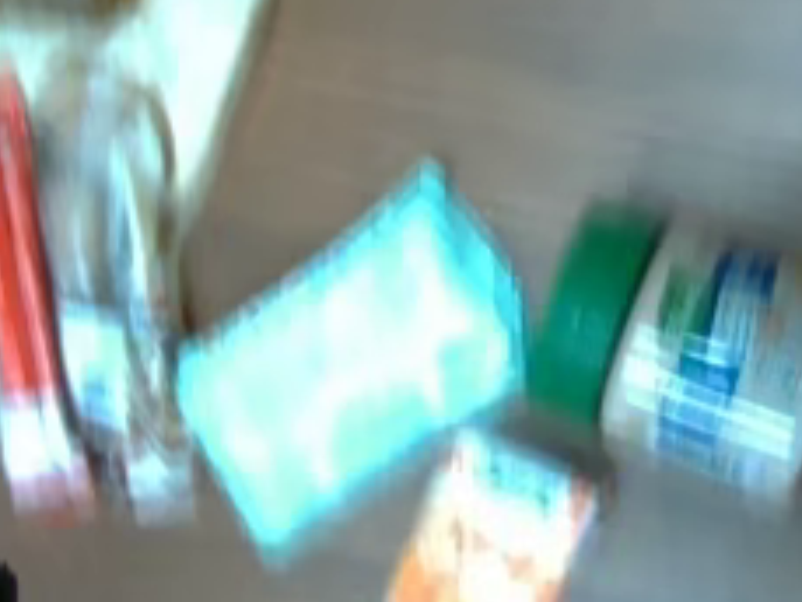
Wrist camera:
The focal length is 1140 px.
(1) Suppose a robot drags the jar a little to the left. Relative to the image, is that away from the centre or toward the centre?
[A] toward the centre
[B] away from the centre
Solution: A
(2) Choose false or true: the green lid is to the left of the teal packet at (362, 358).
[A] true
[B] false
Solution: B
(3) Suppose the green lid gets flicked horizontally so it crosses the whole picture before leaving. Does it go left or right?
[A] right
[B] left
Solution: B
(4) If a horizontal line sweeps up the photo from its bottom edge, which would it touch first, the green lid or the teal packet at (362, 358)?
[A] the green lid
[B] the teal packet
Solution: B
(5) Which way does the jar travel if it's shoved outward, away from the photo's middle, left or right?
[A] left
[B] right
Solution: B
